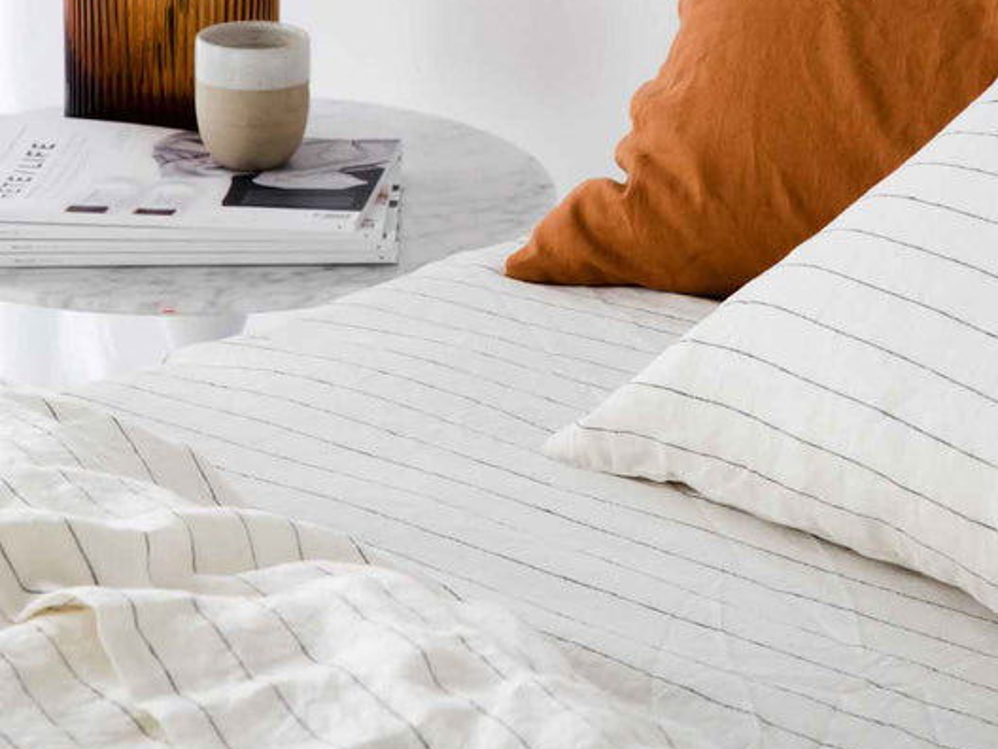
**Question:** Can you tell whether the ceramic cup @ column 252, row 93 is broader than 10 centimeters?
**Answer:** nope

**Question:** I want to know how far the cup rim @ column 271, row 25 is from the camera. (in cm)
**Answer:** around 198.7 centimeters

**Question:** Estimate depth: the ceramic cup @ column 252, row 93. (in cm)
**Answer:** around 193.5 centimeters

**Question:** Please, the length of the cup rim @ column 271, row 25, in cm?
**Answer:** around 7.4 centimeters

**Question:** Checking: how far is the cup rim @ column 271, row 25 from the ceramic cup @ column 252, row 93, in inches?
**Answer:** around 2.8 inches

